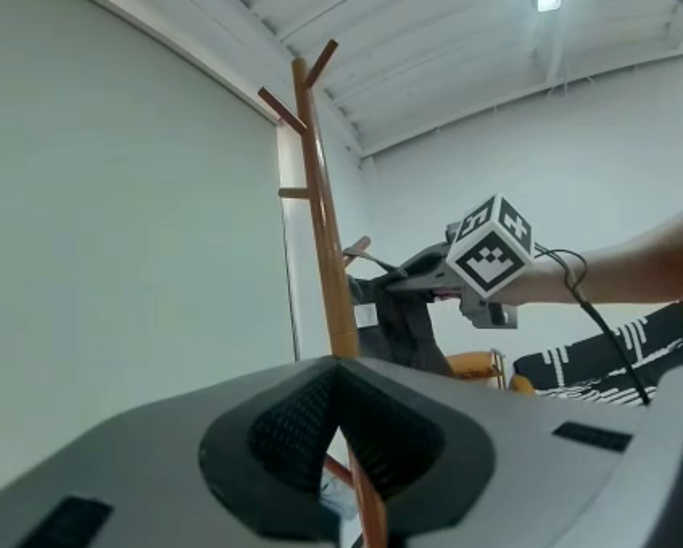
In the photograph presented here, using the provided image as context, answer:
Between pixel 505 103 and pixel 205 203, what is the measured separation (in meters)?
2.879

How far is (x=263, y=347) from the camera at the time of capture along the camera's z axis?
44.34 inches

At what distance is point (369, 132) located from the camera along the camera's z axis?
2378 millimetres

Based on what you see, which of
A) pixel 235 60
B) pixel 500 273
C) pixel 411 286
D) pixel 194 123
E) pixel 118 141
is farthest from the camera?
pixel 235 60

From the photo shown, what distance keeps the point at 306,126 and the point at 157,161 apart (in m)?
0.871

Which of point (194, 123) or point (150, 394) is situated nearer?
point (150, 394)

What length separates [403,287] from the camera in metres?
0.321

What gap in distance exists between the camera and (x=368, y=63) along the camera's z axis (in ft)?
5.014

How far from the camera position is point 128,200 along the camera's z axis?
2.201ft

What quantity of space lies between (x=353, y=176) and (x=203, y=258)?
1773 millimetres

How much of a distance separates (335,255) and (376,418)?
0.221 m

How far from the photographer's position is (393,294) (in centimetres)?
34.0

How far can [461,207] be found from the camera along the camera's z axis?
2.100 meters

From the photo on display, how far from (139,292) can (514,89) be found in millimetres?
3174

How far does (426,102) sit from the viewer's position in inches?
79.59

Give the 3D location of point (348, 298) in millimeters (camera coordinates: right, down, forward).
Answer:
(9, 30, 287)

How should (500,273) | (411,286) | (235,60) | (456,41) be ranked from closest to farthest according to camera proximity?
1. (500,273)
2. (411,286)
3. (235,60)
4. (456,41)

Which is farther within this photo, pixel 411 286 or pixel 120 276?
pixel 120 276

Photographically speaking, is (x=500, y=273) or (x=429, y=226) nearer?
(x=500, y=273)

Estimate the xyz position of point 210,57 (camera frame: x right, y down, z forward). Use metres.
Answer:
(-0.787, -1.250, 0.971)

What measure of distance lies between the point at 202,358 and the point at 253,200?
0.852 metres

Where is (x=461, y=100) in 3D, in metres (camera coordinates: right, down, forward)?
(1.240, -1.699, 1.916)

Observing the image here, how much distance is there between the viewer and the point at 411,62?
153.9cm
